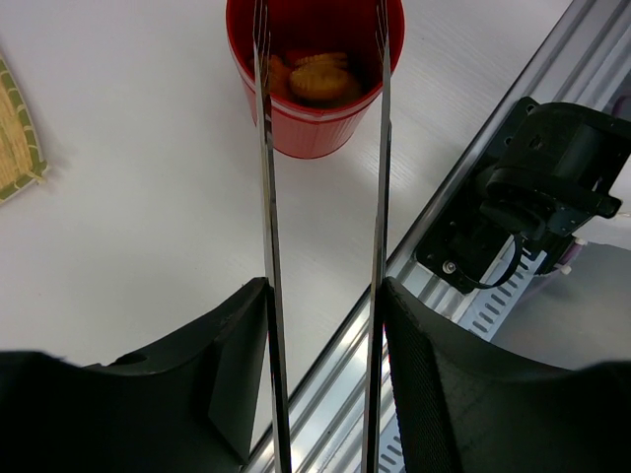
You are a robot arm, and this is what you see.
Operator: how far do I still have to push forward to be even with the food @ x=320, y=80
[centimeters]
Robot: Something like 21.3 centimeters.
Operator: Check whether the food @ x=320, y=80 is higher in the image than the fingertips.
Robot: Yep.
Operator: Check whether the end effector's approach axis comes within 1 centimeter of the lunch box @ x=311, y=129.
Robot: nope
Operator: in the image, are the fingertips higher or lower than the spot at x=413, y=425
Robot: In the image, the fingertips appear higher than the spot at x=413, y=425.
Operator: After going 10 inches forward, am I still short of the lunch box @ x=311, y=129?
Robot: nope
